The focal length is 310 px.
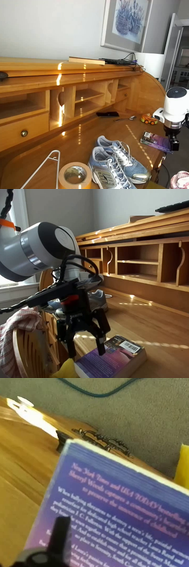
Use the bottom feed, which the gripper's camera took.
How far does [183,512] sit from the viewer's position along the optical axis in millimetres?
169

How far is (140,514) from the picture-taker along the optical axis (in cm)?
17.7

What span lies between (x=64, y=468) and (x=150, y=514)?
2.29 inches

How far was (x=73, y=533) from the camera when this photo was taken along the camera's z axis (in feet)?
0.627

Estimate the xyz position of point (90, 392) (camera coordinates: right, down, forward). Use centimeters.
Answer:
(-1.3, -25.5, 103.2)

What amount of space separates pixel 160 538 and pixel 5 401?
398 mm

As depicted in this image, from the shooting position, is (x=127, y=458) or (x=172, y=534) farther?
(x=127, y=458)

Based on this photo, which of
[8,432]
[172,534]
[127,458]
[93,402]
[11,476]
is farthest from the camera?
[93,402]

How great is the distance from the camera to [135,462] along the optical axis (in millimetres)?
785

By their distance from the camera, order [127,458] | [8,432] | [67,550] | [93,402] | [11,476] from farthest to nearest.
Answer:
[93,402], [127,458], [8,432], [11,476], [67,550]

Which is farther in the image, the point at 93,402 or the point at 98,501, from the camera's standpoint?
the point at 93,402

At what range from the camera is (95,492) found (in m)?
0.185

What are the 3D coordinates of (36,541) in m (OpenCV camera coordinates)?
(-0.037, 0.044, 0.199)

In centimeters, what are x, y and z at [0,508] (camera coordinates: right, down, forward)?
(-7.5, 2.9, 24.9)

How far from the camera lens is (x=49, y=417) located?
69.0 cm

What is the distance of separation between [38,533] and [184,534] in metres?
0.090

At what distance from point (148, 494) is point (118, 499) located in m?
0.018

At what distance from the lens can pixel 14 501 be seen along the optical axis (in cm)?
24.4

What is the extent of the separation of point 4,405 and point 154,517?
32.0 centimetres

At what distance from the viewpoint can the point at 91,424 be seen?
1.030 m

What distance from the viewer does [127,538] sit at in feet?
0.591

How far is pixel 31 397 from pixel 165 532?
40.38 inches

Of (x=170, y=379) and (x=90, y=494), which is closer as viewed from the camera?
(x=90, y=494)
